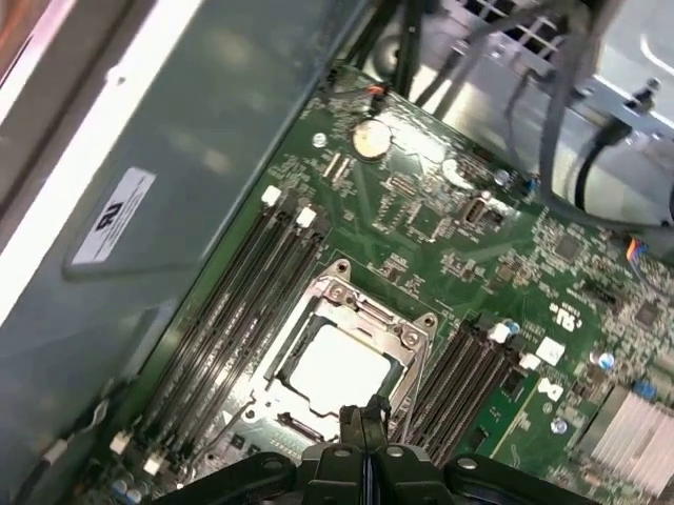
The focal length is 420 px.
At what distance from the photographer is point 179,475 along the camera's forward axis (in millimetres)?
225

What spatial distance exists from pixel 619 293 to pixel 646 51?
135 millimetres

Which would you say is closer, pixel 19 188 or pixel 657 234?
pixel 19 188

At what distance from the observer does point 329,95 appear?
8.91 inches

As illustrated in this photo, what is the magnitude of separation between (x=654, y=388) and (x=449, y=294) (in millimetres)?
128

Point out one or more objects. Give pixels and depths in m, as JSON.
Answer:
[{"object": "cpu", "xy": [338, 367], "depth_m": 0.220}]

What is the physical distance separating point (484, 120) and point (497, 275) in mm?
91

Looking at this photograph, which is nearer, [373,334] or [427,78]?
[373,334]

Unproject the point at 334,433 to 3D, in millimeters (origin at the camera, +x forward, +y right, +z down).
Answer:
(223, -1, 94)

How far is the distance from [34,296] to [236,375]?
139 mm

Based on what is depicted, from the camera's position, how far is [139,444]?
21.4 centimetres

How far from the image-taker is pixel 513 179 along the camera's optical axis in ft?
0.75

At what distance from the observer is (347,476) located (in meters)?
0.09

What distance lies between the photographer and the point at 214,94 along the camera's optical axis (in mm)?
128

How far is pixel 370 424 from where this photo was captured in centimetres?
13.5

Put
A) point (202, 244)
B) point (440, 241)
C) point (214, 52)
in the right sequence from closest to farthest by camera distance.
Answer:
point (214, 52)
point (202, 244)
point (440, 241)

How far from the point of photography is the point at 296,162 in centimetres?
22.7

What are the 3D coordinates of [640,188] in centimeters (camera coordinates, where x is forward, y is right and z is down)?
(24.4, 18.0, -4.1)
